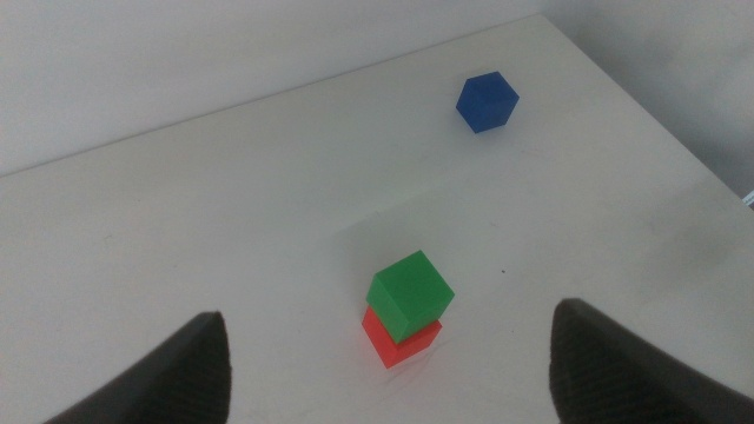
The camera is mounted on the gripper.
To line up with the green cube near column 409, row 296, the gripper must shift right.
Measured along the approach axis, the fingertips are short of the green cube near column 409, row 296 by 267 mm.
